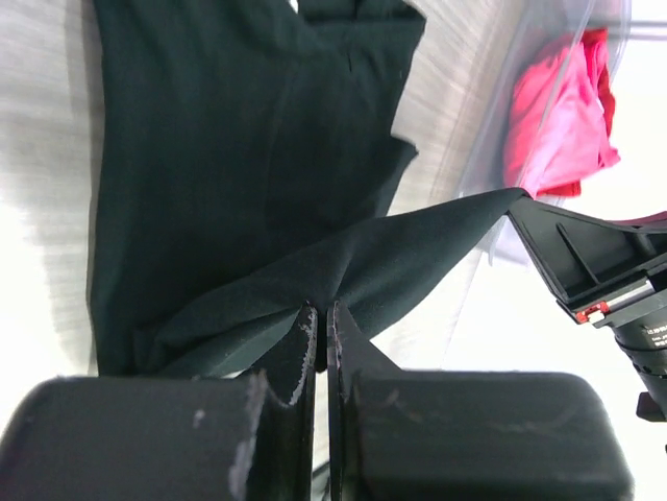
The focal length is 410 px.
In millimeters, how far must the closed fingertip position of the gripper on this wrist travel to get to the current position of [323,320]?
33

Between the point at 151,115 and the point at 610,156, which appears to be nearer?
the point at 151,115

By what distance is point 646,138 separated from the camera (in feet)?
2.17

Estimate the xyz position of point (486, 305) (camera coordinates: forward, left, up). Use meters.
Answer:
(0.817, -0.304, -0.105)

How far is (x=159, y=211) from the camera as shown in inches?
9.24

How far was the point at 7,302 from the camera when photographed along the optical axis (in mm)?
196

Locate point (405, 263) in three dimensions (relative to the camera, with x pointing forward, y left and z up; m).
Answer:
(0.201, -0.035, -0.005)

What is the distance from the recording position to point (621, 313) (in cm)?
26.6

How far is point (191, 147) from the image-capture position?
235 millimetres

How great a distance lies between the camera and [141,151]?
21.3 cm

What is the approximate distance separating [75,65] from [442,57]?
349 mm

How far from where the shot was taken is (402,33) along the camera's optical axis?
34.4 centimetres

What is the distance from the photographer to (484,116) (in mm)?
550

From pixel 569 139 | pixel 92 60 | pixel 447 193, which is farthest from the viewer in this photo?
pixel 569 139

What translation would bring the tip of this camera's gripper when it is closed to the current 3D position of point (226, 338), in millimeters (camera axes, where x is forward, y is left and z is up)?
(81, 57, -30)

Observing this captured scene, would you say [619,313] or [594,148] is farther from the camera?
[594,148]

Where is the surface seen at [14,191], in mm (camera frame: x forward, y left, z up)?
(182, 144, 28)

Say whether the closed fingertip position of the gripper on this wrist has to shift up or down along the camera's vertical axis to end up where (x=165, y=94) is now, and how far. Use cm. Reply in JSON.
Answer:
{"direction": "up", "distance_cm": 10.1}

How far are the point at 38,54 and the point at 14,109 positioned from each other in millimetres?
25

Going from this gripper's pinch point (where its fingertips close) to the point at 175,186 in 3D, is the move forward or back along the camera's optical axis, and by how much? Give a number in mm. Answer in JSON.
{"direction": "forward", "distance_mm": 87}

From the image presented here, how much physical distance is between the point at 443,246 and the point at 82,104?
190 mm

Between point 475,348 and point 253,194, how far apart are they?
0.69 meters

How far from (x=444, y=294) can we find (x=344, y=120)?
444 millimetres

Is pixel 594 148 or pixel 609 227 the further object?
pixel 594 148

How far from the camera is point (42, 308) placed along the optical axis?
0.21 metres

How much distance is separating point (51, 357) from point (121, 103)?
0.462ft

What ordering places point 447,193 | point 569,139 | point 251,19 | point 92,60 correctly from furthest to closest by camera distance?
point 569,139 > point 447,193 > point 251,19 > point 92,60
